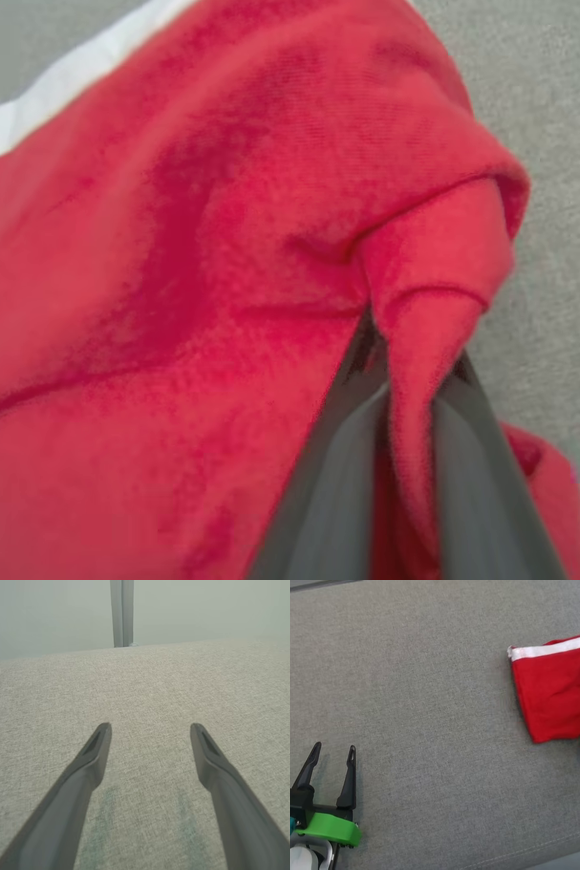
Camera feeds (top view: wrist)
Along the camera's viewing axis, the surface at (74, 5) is 22.4 cm out.
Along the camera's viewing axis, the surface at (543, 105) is 13.4 cm out.
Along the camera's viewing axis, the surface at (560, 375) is 10.7 cm out.
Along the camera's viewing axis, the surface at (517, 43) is 14.5 cm out.
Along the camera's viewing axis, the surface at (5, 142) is 18.8 cm out.
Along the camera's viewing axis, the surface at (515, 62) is 14.2 cm out.
